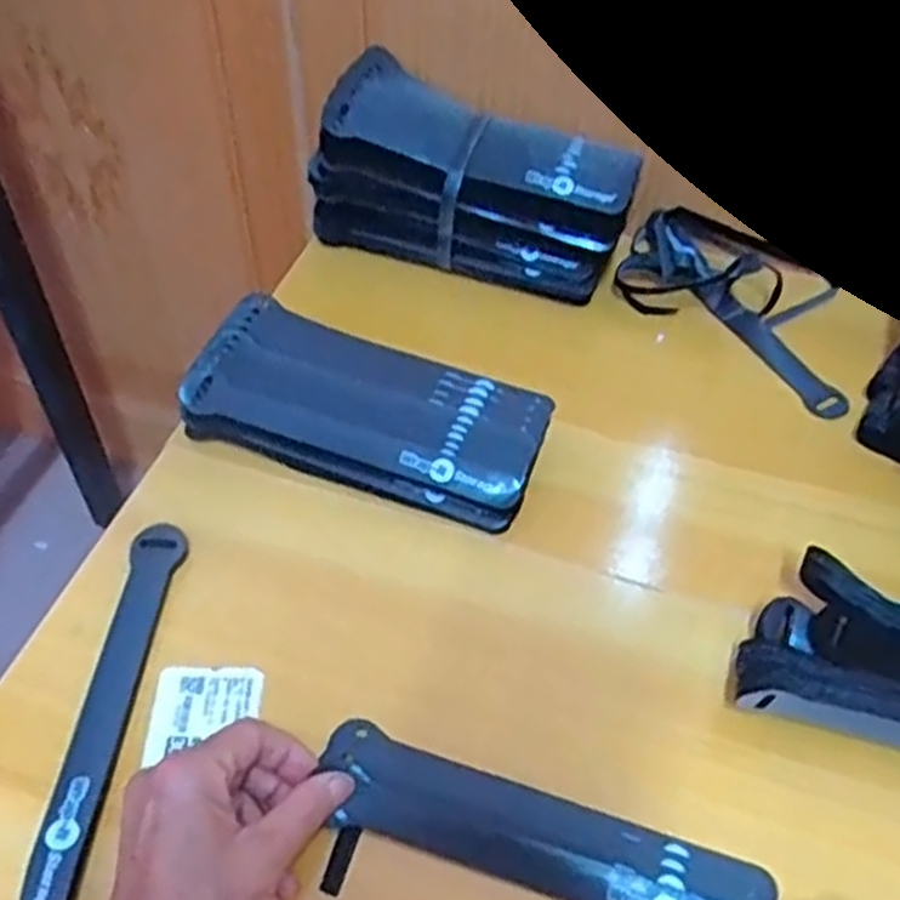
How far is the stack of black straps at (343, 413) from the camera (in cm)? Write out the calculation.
Endpoints: (197, 356), (530, 474)
Physical size ≈ 20.5 cm
Size in the image = √((530 − 197)² + (474 − 356)²) = 353 px
Focal length ≈ 910 px
Distance from the camera = focal length × physical size / size in the image = 910 × 20.5 / 353 = 52.8 cm
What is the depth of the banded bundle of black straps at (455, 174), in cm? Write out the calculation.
Endpoints: (320, 119), (617, 243)
Physical size ≈ 21.7 cm
Size in the image = √((617 − 320)² + (243 − 119)²) = 322 px
Distance from the camera = focal length × physical size / size in the image = 910 × 21.7 / 322 = 61.3 cm
